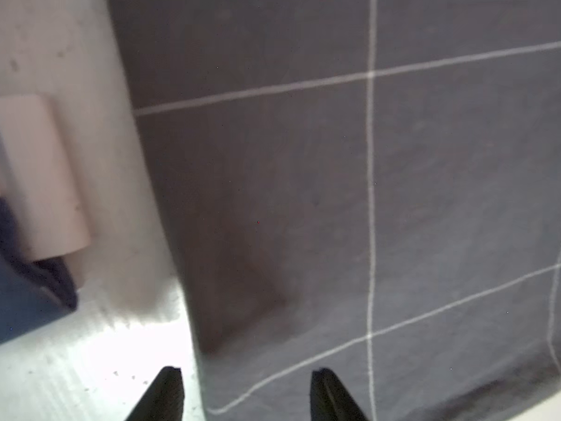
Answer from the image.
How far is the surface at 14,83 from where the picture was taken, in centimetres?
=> Roughly 7.2 cm
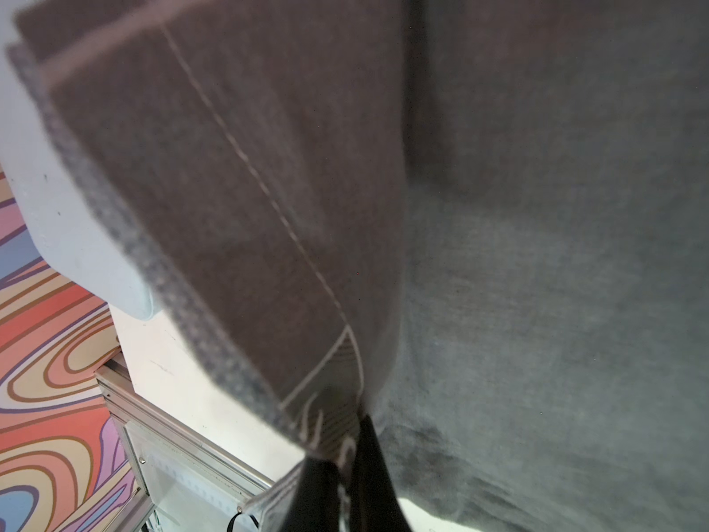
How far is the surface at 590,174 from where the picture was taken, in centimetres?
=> Roughly 7.4 cm
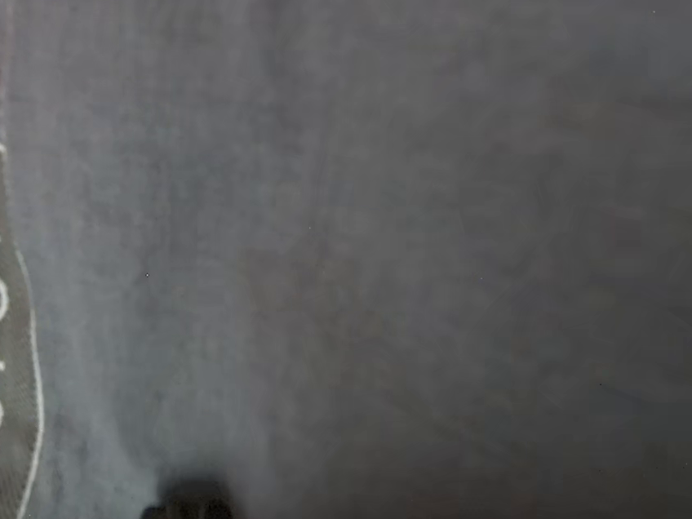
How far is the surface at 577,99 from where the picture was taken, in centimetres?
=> Roughly 6.3 cm
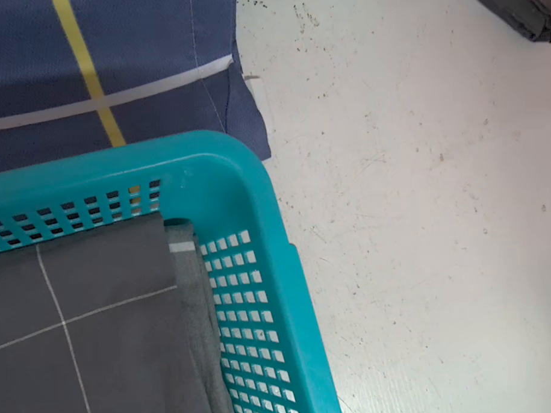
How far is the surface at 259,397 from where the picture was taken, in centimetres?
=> Roughly 23.6 cm
